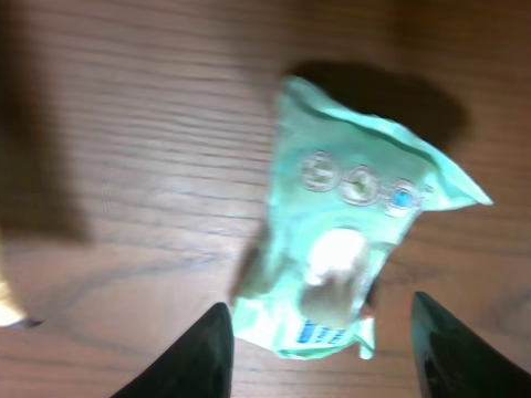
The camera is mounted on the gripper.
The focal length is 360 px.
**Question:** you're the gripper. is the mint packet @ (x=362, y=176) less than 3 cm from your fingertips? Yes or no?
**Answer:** No

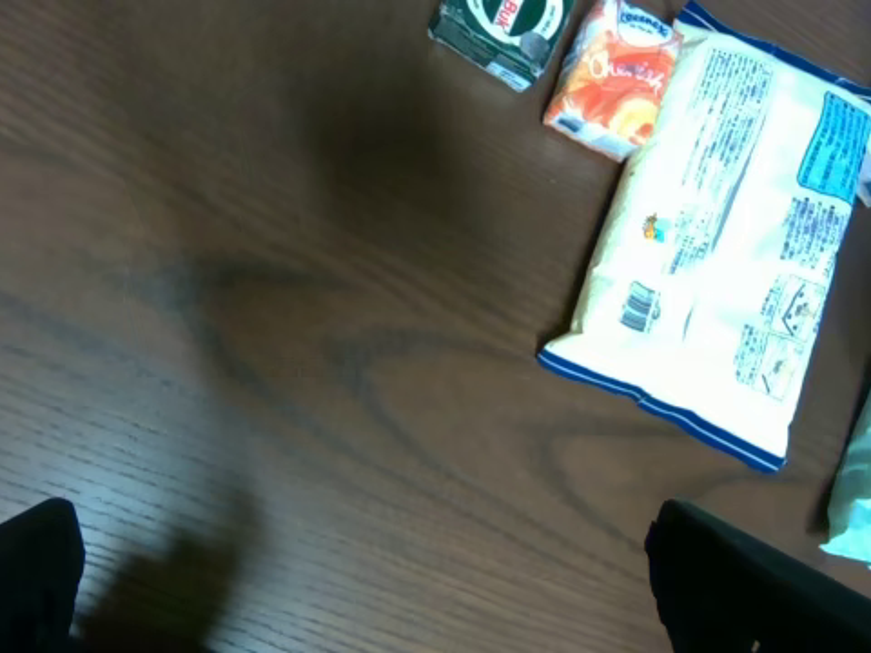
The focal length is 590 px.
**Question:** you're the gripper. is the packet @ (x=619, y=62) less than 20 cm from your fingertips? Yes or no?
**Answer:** No

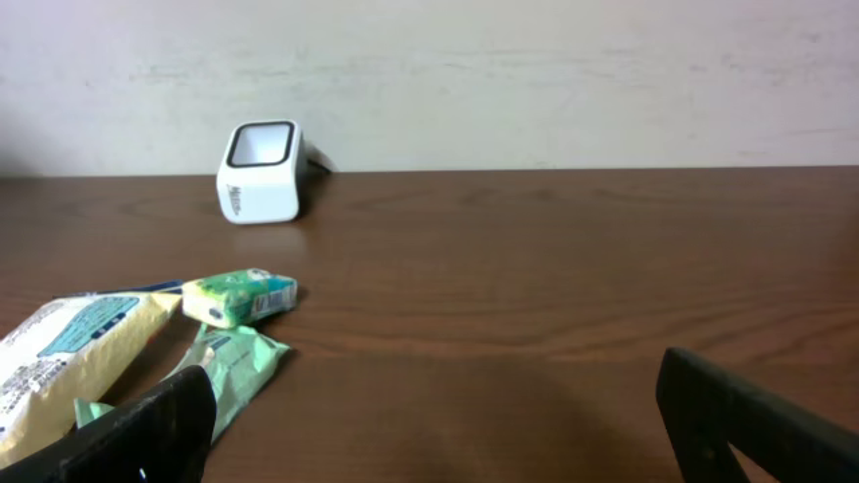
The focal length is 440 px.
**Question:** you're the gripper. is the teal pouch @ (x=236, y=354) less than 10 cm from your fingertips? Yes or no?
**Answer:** No

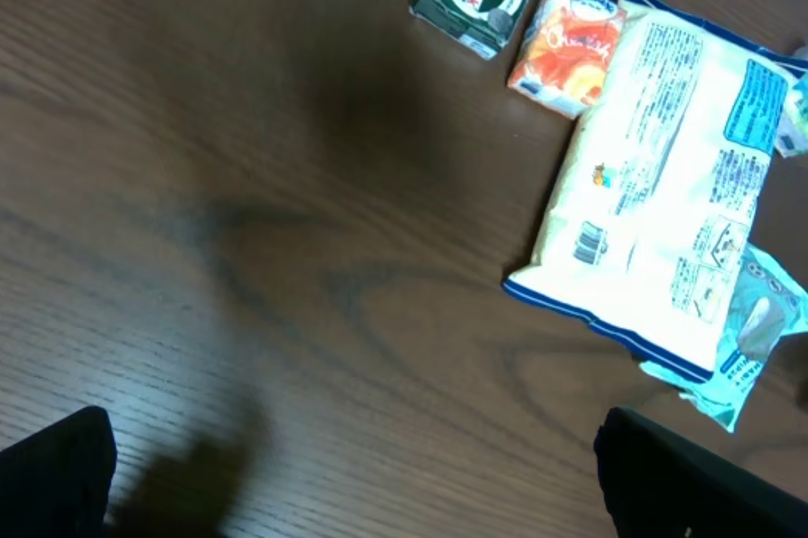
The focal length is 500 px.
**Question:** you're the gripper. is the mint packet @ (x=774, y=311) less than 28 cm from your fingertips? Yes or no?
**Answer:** No

